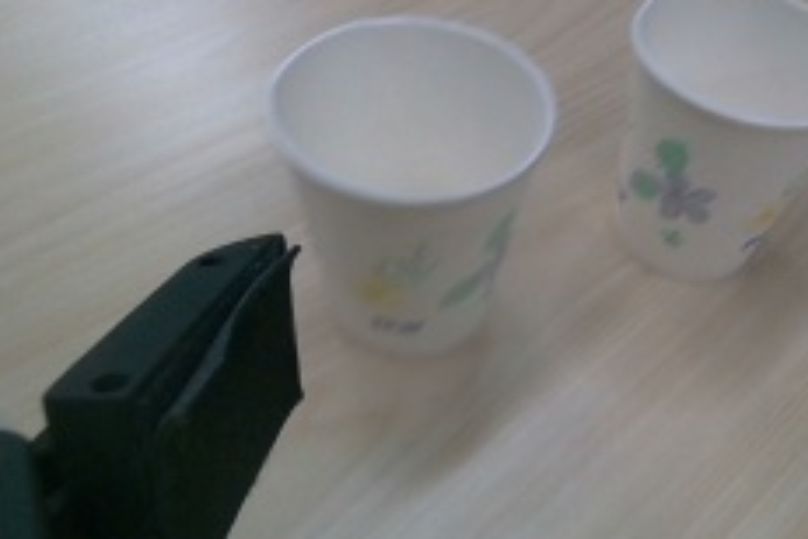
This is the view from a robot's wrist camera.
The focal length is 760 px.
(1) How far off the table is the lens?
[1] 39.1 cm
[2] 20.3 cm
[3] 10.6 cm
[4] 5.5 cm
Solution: 2
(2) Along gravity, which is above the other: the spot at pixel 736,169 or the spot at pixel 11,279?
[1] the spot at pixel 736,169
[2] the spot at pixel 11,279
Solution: 1
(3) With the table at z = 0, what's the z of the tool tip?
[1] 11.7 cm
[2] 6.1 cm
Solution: 1
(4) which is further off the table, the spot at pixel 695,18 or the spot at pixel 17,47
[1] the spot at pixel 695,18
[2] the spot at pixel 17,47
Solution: 1
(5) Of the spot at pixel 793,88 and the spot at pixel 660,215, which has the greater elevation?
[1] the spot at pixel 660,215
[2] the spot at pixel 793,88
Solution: 2
